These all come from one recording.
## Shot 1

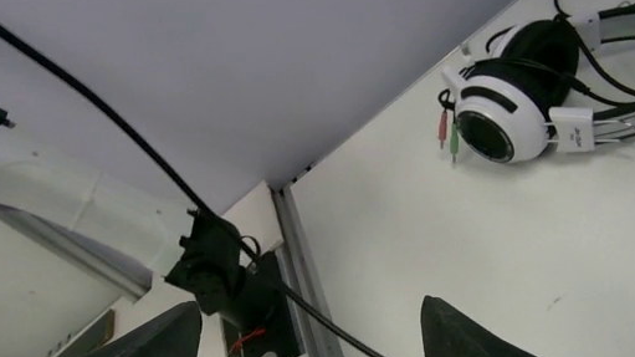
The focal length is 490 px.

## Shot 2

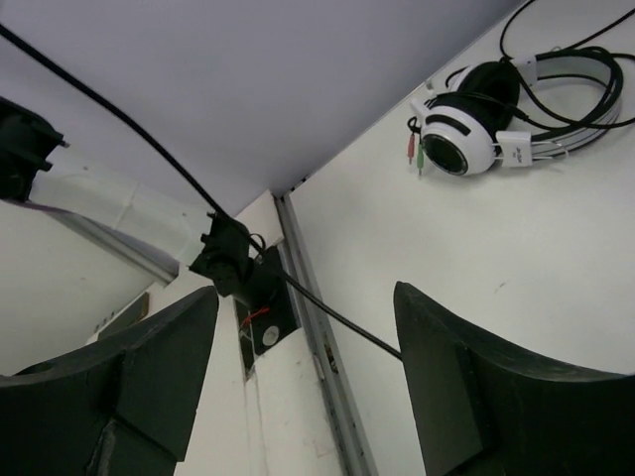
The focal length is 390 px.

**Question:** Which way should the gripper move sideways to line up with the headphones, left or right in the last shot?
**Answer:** right

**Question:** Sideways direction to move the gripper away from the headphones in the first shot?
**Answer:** left

